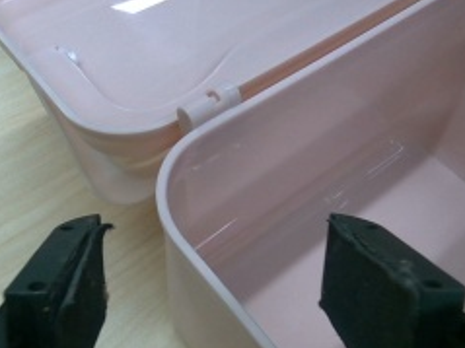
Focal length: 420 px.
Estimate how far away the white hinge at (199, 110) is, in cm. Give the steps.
Actual size ~ 2.2 cm
Edge pixels: (179, 122), (237, 89)
Size in pixels = sqrt((237 - 179)**2 + (122 - 89)**2) = 67 px
Distance from the camera = focal length * actual size / size in pixels = 420 * 2.2 / 67 = 13.8 cm
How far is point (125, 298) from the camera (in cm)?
23.2
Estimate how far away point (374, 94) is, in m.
0.200
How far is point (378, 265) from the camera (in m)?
0.079
